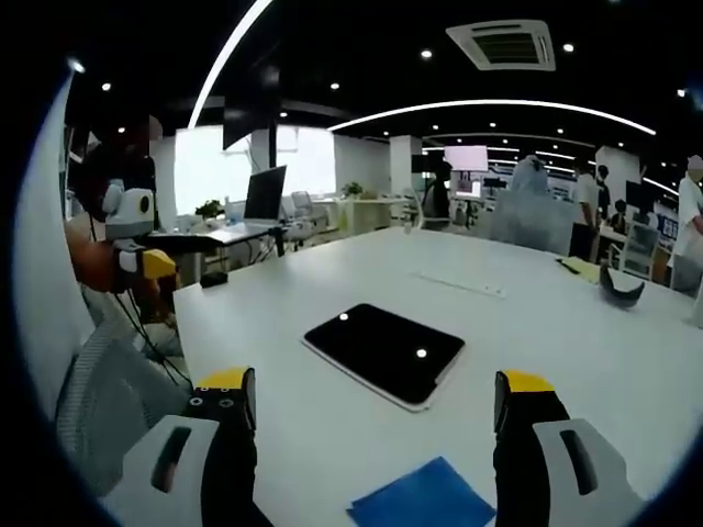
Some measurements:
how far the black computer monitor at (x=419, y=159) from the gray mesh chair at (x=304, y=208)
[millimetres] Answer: approximately 2338 mm
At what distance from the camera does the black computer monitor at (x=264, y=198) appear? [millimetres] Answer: approximately 915 mm
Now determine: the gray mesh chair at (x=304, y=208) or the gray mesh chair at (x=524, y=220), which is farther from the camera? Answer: the gray mesh chair at (x=304, y=208)
